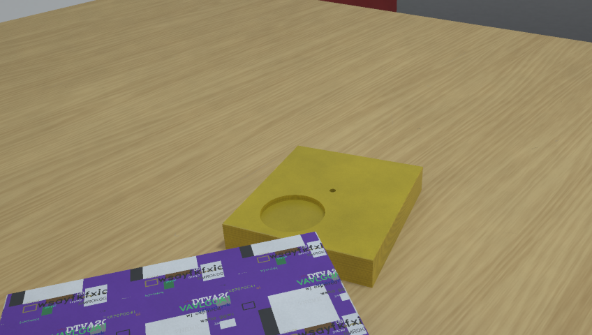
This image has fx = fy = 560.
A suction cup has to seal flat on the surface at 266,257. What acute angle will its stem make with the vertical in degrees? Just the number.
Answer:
0
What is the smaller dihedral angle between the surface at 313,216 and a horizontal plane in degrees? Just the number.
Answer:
0
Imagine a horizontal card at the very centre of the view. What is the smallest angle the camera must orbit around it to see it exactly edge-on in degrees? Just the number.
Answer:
30
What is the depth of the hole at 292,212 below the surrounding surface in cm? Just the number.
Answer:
0.5
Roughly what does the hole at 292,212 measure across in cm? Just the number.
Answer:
4.7
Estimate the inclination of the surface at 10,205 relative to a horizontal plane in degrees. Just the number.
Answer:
0
